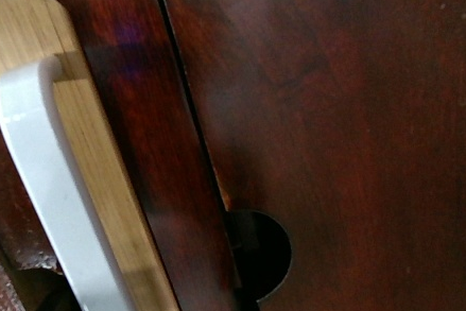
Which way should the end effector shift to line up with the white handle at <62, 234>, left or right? left
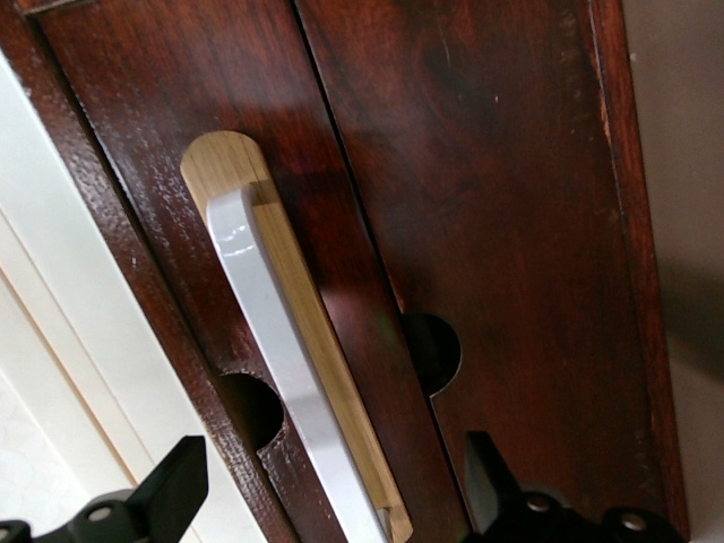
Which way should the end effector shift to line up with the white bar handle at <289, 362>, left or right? left
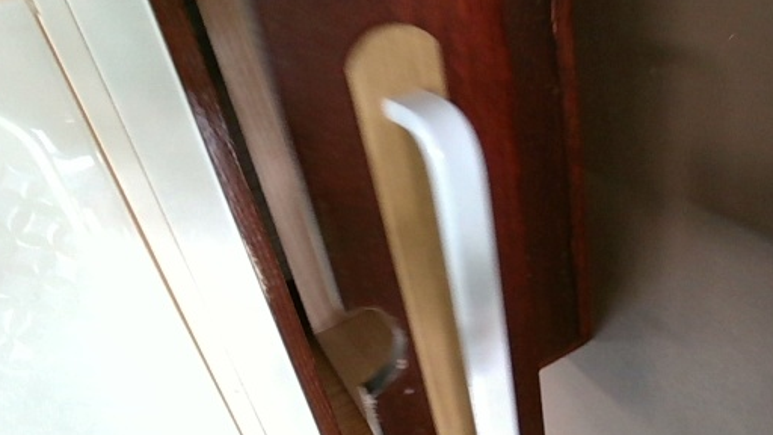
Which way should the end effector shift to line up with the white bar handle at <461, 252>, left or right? right
